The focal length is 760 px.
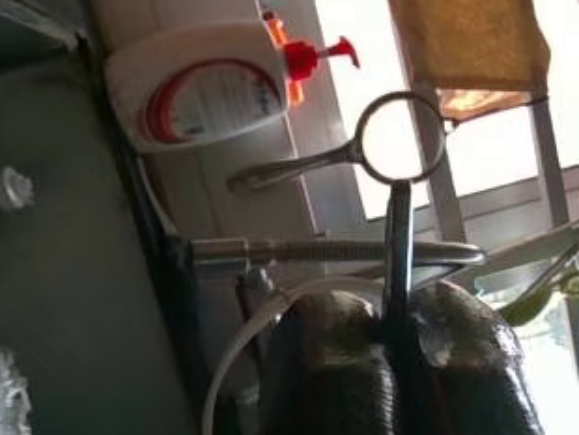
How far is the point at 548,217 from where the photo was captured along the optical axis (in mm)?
693

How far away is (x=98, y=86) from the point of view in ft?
1.85

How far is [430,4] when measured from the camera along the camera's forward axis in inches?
25.28

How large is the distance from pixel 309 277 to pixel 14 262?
0.23 m

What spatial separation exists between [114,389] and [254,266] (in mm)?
214

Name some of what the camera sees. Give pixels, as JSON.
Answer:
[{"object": "small ring", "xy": [400, 135]}]

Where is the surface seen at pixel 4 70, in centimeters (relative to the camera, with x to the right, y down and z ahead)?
(-19.6, -10.1, 54.2)

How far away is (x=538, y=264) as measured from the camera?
67.4cm

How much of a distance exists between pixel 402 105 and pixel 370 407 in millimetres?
603

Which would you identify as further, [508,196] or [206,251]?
[508,196]

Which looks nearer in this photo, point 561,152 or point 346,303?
point 346,303

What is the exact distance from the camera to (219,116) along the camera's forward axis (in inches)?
23.30

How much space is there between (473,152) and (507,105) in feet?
0.28

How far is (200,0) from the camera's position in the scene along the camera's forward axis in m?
0.61

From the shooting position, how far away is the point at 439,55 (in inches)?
25.53

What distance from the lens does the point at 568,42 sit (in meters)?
0.68

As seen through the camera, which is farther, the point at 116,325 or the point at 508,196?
the point at 508,196

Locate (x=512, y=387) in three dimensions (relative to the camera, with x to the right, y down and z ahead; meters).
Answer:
(0.021, 0.016, 0.070)
